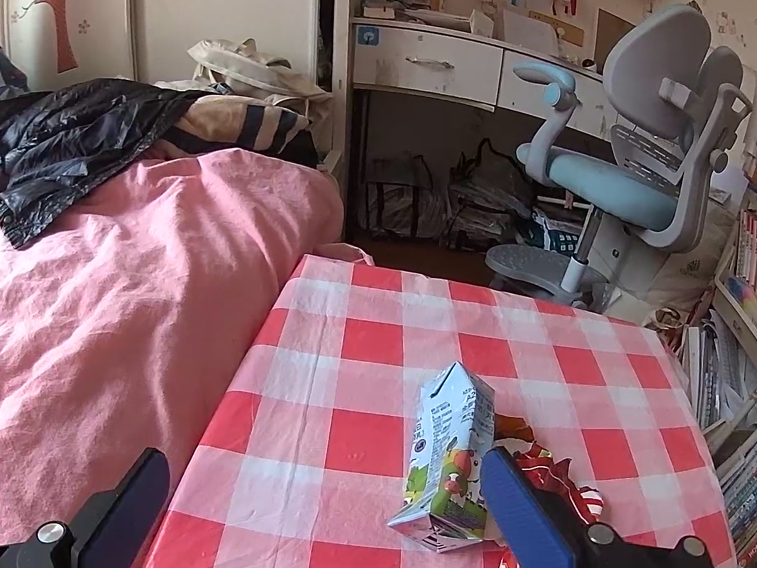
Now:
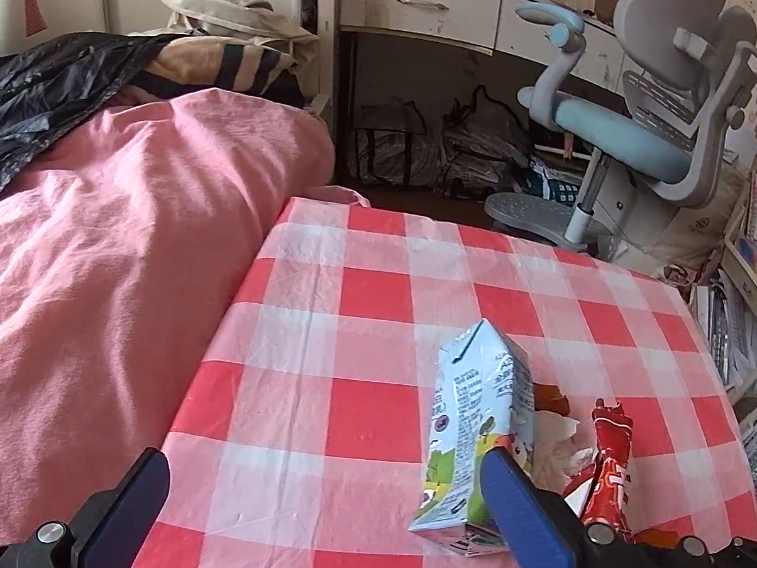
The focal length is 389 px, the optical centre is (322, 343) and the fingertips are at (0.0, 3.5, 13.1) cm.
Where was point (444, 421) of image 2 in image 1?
[422, 444]
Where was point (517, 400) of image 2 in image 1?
[477, 425]
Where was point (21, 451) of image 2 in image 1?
[74, 451]
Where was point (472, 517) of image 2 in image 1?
[434, 509]
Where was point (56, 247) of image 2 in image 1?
[102, 287]
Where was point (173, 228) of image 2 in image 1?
[204, 279]
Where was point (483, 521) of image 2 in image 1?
[443, 513]
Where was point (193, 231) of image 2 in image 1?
[220, 282]
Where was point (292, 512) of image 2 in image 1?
[295, 512]
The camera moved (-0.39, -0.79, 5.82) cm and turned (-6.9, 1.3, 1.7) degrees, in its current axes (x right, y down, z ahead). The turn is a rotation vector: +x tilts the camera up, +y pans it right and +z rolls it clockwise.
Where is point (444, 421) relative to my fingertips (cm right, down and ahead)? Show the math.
In image 1: (422, 444)
Lens distortion: small
Corrected for the turn = (422, 444) rotated by (6.9, -1.3, -1.7) degrees = (413, 392)
Parallax in x = 413 - 444 = -31 px
Pixels from centre = 413 - 322 = 91 px
Depth = (focal length · move right - pixels from centre · move ahead) / parallax = (389 · (-0.39) - 91 · 5.82) / (-31) = (-151.71 - 529.62) / (-31) = -681.33 / (-31) = 22.0 cm
Right of the camera ≈ 7.3 cm
Down from the camera ≈ 4.7 cm
From the fingertips = (right, down, depth) - fingertips = (7.3, 4.7, 22.0) - (0.0, 3.5, 13.1) = (7.3, 1.2, 8.9) cm
Would closing now pinch that exact spot? no
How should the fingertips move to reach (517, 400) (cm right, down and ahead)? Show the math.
In image 1: (477, 425)
Lens distortion: too large to triangulate
Depth by eye ≈ 17.7 cm
Right of the camera ≈ 9.8 cm
Down from the camera ≈ 2.9 cm
From the fingertips = (right, down, depth) - fingertips = (9.8, 2.9, 17.7) - (0.0, 3.5, 13.1) = (9.8, -0.6, 4.6) cm
Would closing now pinch that exact spot? no
